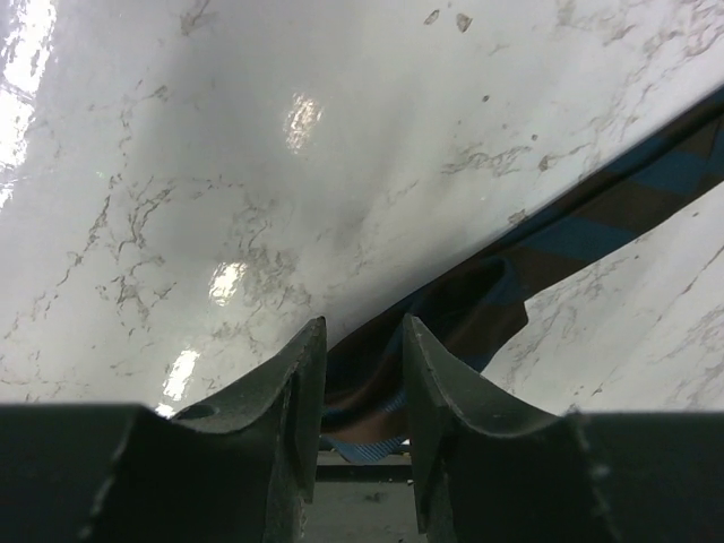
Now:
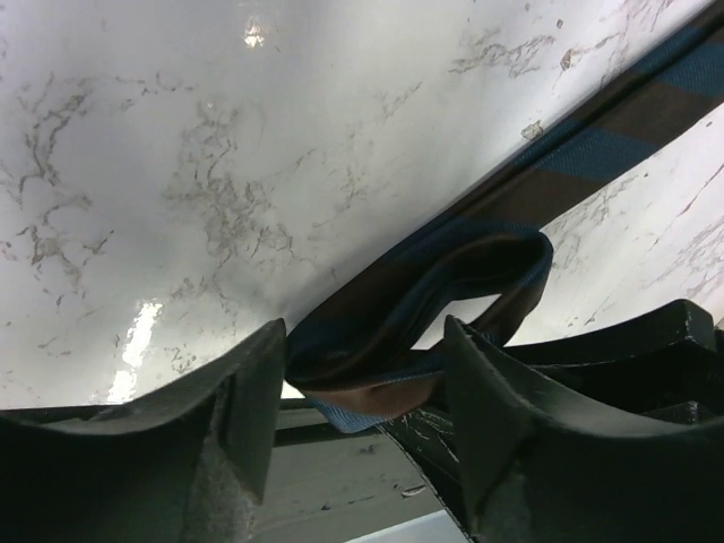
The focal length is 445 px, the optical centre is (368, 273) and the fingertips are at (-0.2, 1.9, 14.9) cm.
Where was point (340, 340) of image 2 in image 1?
[346, 378]
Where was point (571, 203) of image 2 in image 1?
[558, 277]
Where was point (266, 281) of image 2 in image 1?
[287, 329]
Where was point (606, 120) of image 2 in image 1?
[583, 211]
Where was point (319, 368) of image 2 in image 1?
[333, 403]
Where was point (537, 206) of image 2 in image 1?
[524, 278]
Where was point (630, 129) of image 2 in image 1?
[607, 219]
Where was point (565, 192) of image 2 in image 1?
[550, 268]
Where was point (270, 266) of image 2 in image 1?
[291, 317]
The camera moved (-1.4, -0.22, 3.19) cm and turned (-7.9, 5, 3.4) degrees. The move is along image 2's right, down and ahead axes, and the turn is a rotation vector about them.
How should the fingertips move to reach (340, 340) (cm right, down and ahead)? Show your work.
Same point in image 1: (346, 378)
Lens distortion: small
Without the rotation = (346, 378) rotated by (7.9, -5, -3.4) degrees = (312, 318)
Disparity in x = 312 - 340 = -28 px
Pixels from centre = 312 - 368 = -56 px
Depth = (focal length * move right - pixels from centre * move ahead) / disparity = (445 * (-1.4) - (-56) * 3.19) / (-28) = (-623 - (-178.64)) / (-28) = -444.36 / (-28) = 15.9 cm
Right of the camera = (x - centre x) * depth / focal length = (340 - 368) * 15.9 / 445 = -1.0 cm
Down from the camera = (y - centre y) * depth / focal length = (340 - 273) * 15.9 / 445 = 2.4 cm
Offset = (right, down, depth) - fingertips = (-1.0, 2.4, 15.9) - (-0.2, 1.9, 14.9) = (-0.8, 0.5, 1.0) cm
Is that point where the fingertips would close? maybe
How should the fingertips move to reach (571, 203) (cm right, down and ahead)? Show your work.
Same point in image 1: (558, 277)
Lens distortion: small
Without the rotation = (558, 277) rotated by (7.9, -5, -3.4) degrees = (513, 206)
Disparity in x = 513 - 571 = -58 px
Pixels from centre = 513 - 368 = 145 px
Depth = (focal length * move right - pixels from centre * move ahead) / disparity = (445 * (-1.4) - 145 * 3.19) / (-58) = (-623 - 462.55) / (-58) = -1085.55 / (-58) = 18.7 cm
Right of the camera = (x - centre x) * depth / focal length = (571 - 368) * 18.7 / 445 = 8.5 cm
Down from the camera = (y - centre y) * depth / focal length = (203 - 273) * 18.7 / 445 = -2.9 cm
Offset = (right, down, depth) - fingertips = (8.5, -2.9, 18.7) - (-0.2, 1.9, 14.9) = (8.7, -4.8, 3.8) cm
Is that point where the fingertips would close? no
